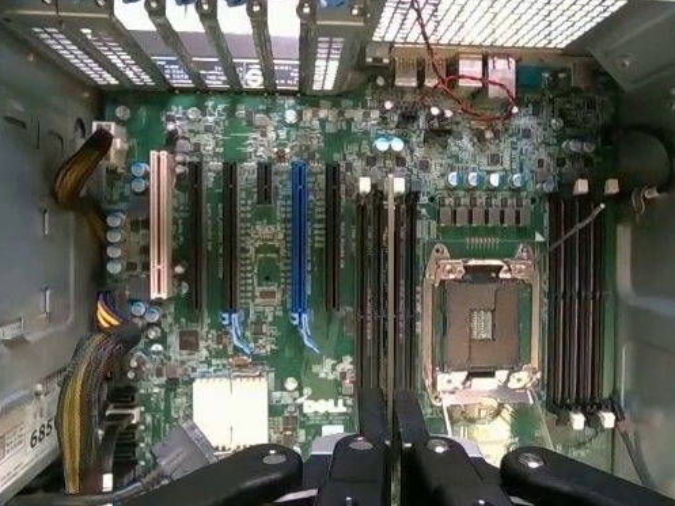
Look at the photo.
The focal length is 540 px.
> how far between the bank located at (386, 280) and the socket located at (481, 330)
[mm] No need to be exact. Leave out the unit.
71
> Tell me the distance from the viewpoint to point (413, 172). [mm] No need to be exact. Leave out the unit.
338
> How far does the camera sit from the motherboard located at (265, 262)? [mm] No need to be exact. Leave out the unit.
333
